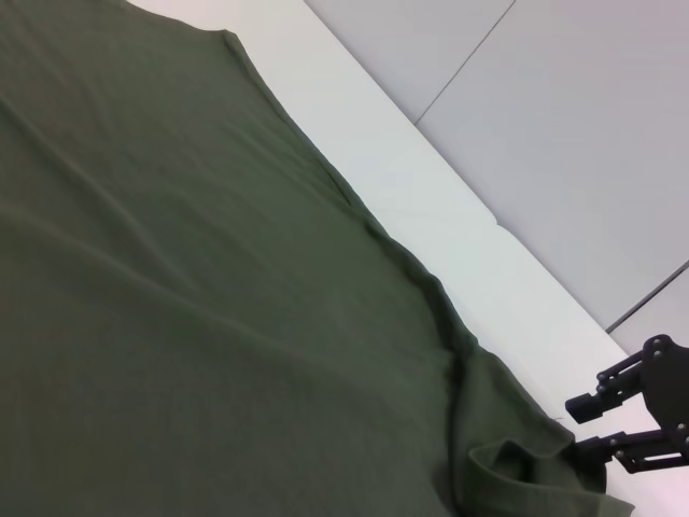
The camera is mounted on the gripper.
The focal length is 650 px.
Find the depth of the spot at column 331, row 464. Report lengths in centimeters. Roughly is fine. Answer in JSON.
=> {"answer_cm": 32}
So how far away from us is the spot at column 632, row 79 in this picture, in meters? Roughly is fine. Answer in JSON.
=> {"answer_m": 0.76}
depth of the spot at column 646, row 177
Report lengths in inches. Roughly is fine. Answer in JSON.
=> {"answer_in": 29}
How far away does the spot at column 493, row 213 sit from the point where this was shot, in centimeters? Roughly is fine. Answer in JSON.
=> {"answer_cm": 86}
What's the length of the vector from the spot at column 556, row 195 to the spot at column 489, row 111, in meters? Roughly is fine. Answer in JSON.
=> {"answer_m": 0.15}
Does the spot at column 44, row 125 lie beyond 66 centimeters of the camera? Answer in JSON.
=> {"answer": false}
